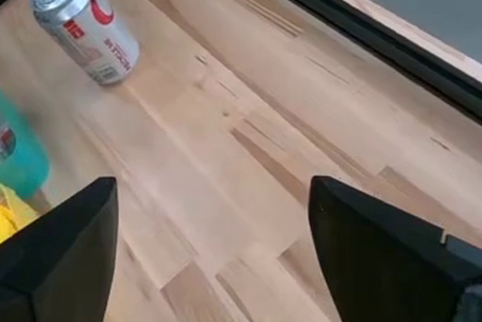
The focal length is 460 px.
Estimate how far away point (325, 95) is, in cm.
41.1
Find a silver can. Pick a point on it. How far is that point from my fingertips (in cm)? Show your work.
Where the fingertips would meet: pixel (221, 195), depth ≈ 10.9 cm
Silver can: pixel (73, 10), depth ≈ 41.7 cm
Forward = object depth - fingertip depth = 41.7 - 10.9 = 30.8 cm
Right of the fingertips ≈ -10.3 cm
Down from the fingertips ≈ -11.4 cm
Distance = sqrt(forward^2 + right^2 + down^2) = sqrt(30.8^2 + (-10.3)^2 + (-11.4)^2) = 34.4 cm
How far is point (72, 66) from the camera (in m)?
0.547
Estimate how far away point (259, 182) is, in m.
0.396
